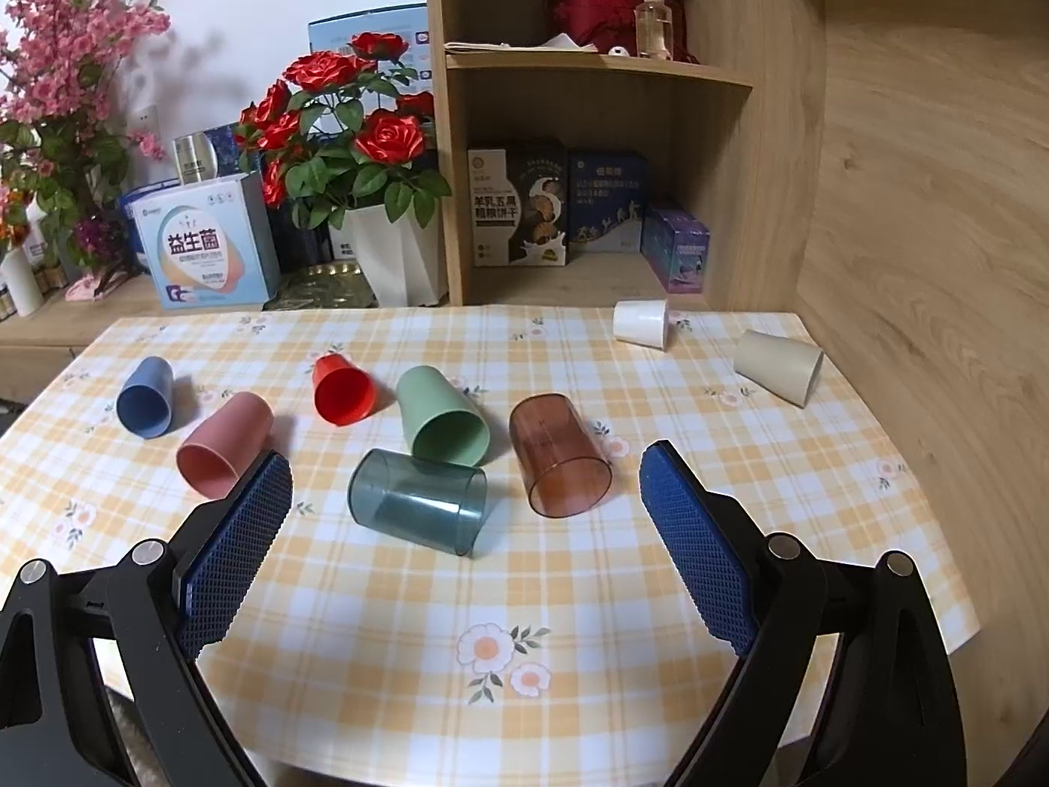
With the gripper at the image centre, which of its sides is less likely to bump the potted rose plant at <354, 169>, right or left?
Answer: right
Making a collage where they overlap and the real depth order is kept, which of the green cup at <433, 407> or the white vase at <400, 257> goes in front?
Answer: the green cup
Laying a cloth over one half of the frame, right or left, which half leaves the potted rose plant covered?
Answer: left
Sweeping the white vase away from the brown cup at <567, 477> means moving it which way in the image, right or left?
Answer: left
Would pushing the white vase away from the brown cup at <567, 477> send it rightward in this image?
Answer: no
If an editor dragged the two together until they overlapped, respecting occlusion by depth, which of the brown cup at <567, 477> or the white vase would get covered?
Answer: the white vase
